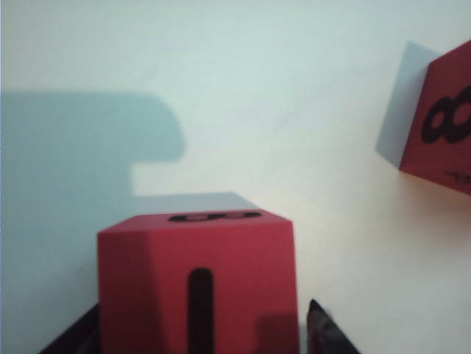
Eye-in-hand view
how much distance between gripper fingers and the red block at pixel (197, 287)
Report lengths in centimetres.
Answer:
About 1.6 cm
